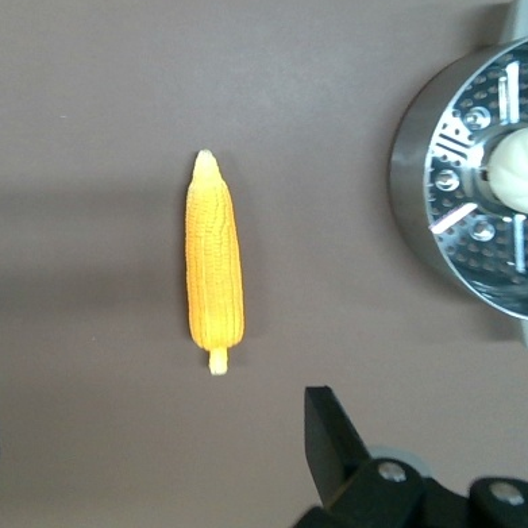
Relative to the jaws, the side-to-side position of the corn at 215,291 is 0.038 meters to the right.
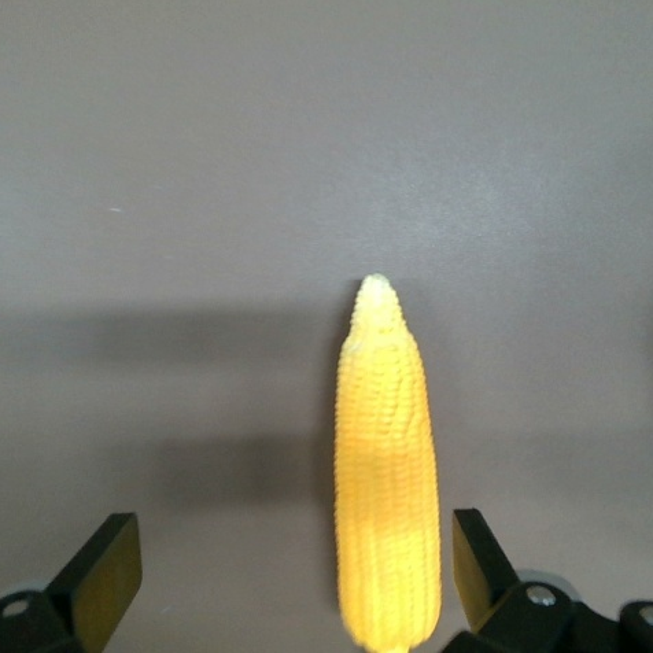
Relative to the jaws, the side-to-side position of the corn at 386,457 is 0.035 meters to the right.
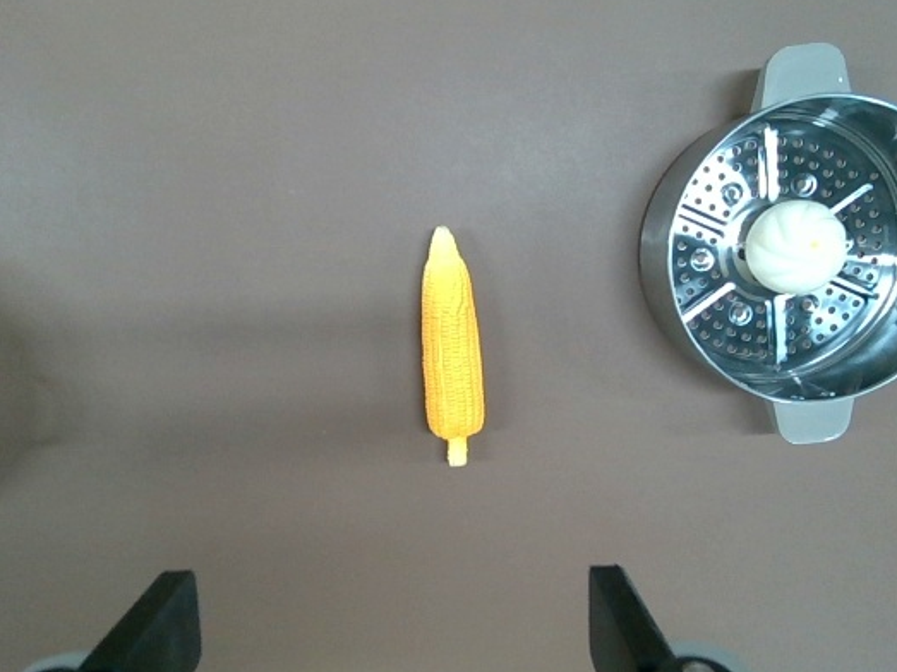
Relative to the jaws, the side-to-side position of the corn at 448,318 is 0.022 meters to the right.
